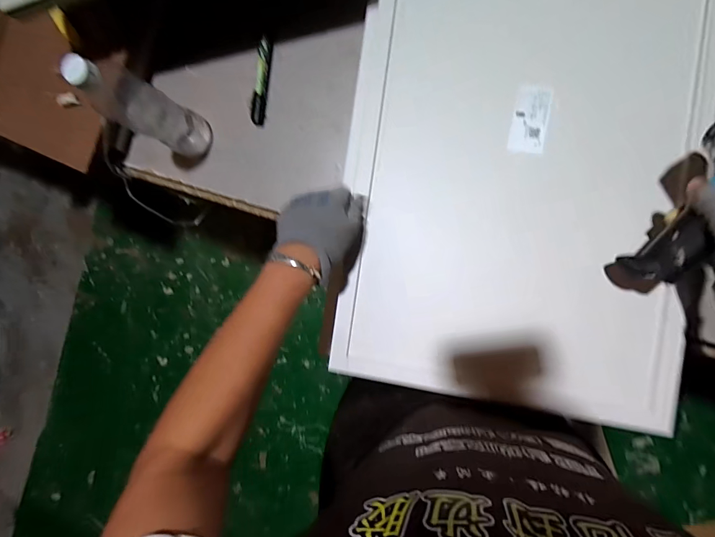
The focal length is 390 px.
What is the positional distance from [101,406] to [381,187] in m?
1.509

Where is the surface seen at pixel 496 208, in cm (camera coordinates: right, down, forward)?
(16.2, -7.0, 45.4)

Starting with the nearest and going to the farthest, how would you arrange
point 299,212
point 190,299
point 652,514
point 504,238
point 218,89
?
point 652,514
point 299,212
point 504,238
point 218,89
point 190,299

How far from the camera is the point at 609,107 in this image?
0.442 meters

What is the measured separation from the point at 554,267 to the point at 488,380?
148mm

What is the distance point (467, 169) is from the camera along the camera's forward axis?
0.460m

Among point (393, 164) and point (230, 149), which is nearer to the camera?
point (393, 164)

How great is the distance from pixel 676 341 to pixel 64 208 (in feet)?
5.838

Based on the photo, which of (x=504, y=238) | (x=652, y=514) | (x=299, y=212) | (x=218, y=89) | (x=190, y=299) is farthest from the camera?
(x=190, y=299)

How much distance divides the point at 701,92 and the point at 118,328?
1649mm

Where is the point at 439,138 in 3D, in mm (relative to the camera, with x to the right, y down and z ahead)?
(99, -156, 465)

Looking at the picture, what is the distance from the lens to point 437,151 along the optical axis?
46.5cm

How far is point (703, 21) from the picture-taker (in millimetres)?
414

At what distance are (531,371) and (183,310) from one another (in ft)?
4.100

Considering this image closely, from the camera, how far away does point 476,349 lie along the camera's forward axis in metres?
0.451

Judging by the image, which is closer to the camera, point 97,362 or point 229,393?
point 229,393

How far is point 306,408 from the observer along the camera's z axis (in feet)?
4.263

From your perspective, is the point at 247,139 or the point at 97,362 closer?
the point at 247,139

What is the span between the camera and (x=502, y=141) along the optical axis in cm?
45.2

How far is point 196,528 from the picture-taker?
284 millimetres

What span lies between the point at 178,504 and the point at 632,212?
1.666 feet

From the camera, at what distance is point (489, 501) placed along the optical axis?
218 millimetres

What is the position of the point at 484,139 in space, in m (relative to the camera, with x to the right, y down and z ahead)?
(0.149, -0.151, 0.457)
